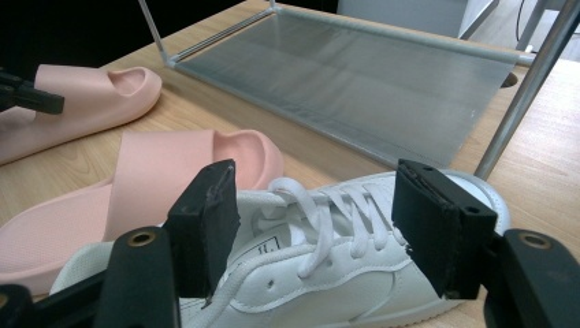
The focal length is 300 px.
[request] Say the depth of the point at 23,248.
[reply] 9.5 inches.
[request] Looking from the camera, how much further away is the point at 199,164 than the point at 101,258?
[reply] 3.4 inches.
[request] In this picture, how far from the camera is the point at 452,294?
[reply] 2.9 inches.
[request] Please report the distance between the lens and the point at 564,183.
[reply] 10.1 inches.
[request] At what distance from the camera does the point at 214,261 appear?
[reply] 3.0 inches.
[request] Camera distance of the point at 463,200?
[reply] 2.9 inches.
